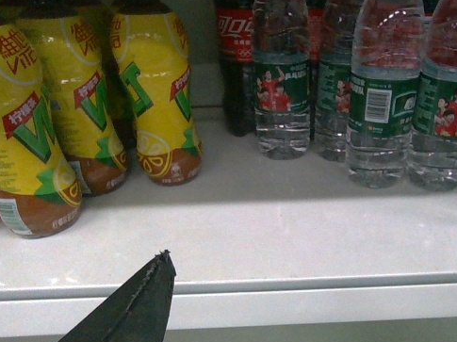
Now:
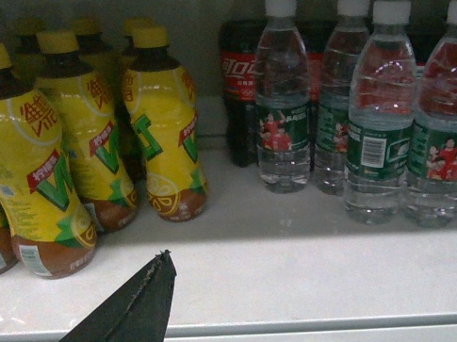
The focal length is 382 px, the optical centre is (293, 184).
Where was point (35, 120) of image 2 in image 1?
[10, 55]
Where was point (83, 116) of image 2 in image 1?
[67, 62]
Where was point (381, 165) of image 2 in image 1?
[386, 120]
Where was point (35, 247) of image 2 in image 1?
[13, 200]
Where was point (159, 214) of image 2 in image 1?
[150, 176]
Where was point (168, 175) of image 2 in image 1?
[159, 133]
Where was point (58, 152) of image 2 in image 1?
[38, 95]
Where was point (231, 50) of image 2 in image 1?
[227, 7]
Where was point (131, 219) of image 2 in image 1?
[120, 183]
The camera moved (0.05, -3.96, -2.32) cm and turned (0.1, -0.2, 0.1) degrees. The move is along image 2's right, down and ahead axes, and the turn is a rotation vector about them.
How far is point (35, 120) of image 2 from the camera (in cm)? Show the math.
Same point in image 1: (10, 55)
Lens distortion: small
With the camera's turn undone = (10, 55) rotated by (-0.1, 0.2, -0.1) degrees = (12, 57)
Disparity in y = 57 − 120 = -63 px
Pixels from centre = 57 − 184 = -127 px
Depth = (focal length × move down − pixels from centre × move ahead) / disparity = (382 × (-3.96) − (-127) × (-2.32)) / (-63) = (-1512.72 − 294.64) / (-63) = -1807.36 / (-63) = 28.7 cm
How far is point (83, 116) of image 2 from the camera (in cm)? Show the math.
Same point in image 1: (67, 62)
Lens distortion: small
With the camera's turn undone = (67, 62) rotated by (-0.1, 0.2, -0.1) degrees = (69, 63)
Disparity in y = 63 − 116 = -53 px
Pixels from centre = 63 − 184 = -121 px
Depth = (focal length × move down − pixels from centre × move ahead) / disparity = (382 × (-3.96) − (-121) × (-2.32)) / (-53) = (-1512.72 − 280.72) / (-53) = -1793.44 / (-53) = 33.8 cm
